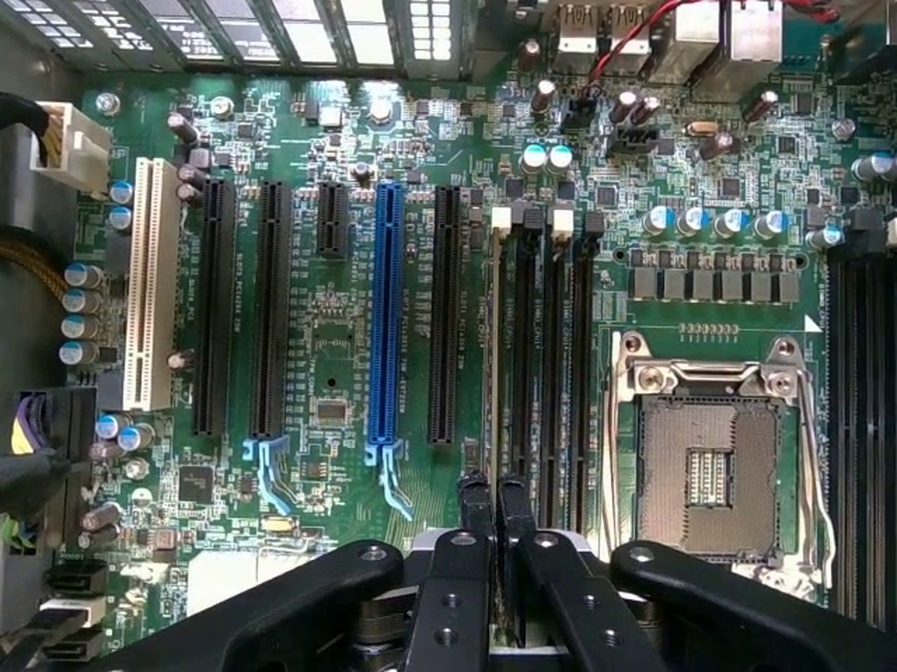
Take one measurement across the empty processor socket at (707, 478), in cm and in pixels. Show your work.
True span: about 4.7 cm
Edges: (641, 476), (774, 480)
Span in the image = sqrt((774 - 641)^2 + (480 - 476)^2) = 133 px
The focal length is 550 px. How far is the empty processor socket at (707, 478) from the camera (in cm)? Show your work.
Distance from the camera = focal length * true span / span in the image = 550 * 4.7 / 133 = 19.4 cm
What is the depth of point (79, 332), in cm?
18.8
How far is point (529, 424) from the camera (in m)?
0.194
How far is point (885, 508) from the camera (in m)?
0.193
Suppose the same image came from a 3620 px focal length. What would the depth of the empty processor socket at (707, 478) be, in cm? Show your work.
Distance from the camera = focal length * true span / span in the image = 3620 * 4.7 / 133 = 127.9 cm
